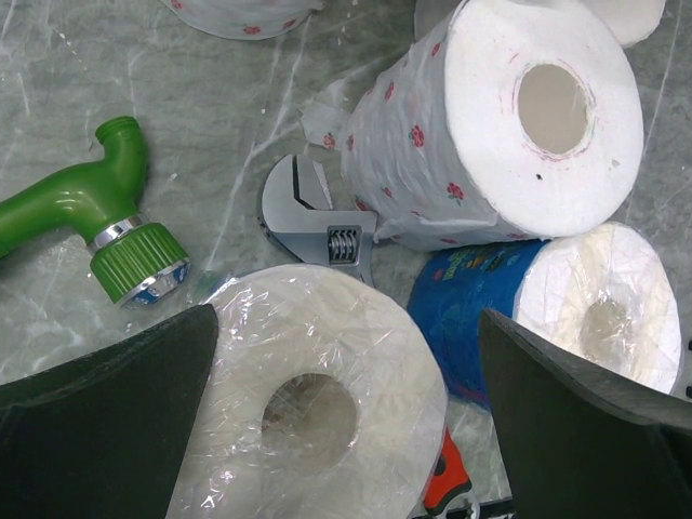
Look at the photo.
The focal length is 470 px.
With sorted(objs, key=lambda o: o.x), would the plastic-wrapped roll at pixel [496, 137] appear before or after a detection at the image's centre column? -> after
In the camera's view, which way, right or left, should the plastic-wrapped roll be pushed to move it away from the gripper? -> right
